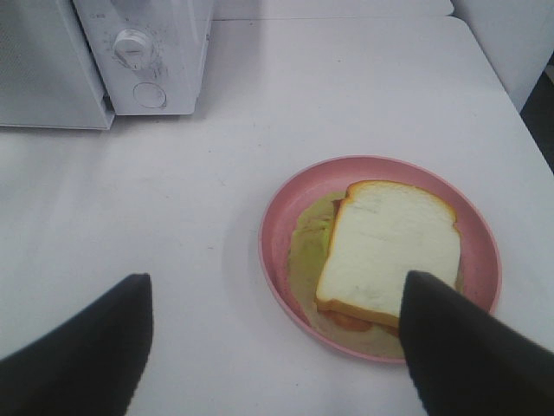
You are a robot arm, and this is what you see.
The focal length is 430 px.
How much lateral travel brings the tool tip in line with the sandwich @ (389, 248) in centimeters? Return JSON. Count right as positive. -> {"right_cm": 9.8}
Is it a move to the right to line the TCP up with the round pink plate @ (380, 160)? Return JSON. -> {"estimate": true}
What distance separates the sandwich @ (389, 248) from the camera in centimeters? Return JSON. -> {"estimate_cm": 35.7}
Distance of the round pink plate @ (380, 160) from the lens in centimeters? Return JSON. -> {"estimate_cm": 44.7}
